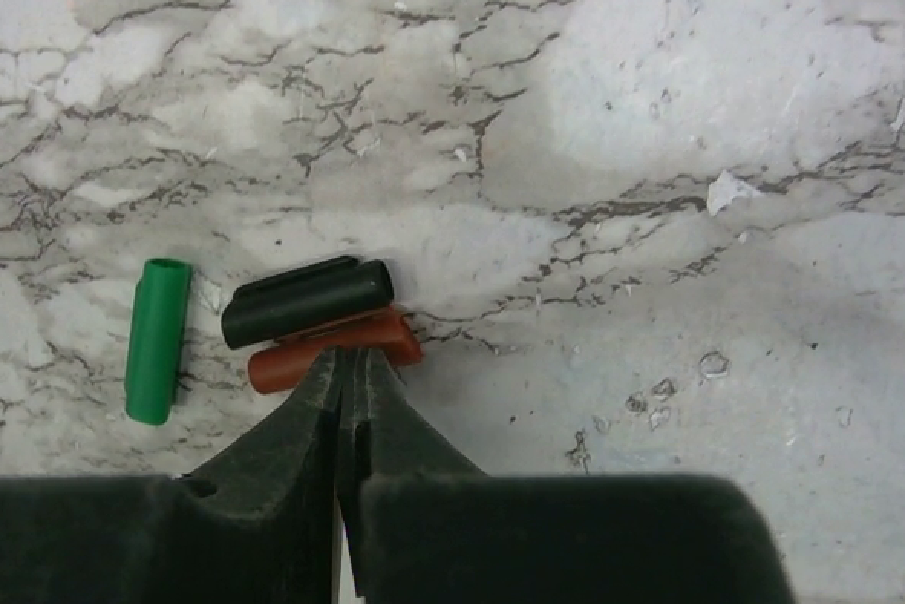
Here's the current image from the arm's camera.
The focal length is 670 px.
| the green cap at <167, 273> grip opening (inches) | 0.5 |
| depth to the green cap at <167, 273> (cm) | 16.2 |
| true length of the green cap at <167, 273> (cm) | 4.2 |
